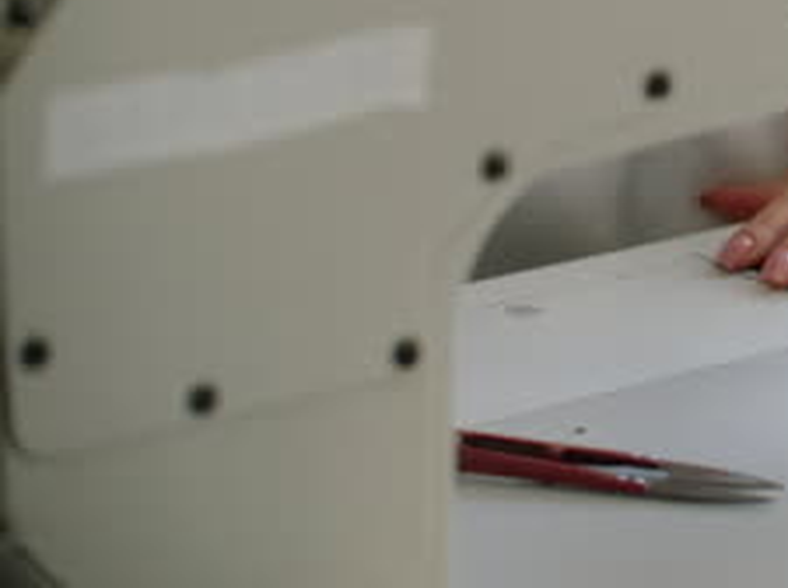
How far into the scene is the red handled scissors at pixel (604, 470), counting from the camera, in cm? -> About 115.3cm from the camera.
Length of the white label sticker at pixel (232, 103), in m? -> Around 0.092m, longest side.
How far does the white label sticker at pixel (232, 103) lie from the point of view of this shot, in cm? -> Approximately 93.4cm.
